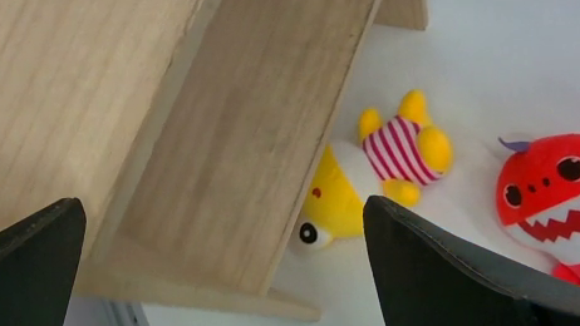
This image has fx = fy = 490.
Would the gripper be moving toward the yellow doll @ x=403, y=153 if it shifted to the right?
yes
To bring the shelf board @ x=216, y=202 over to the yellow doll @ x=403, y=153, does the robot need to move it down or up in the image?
up
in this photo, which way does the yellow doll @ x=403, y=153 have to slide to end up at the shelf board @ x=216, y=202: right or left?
left
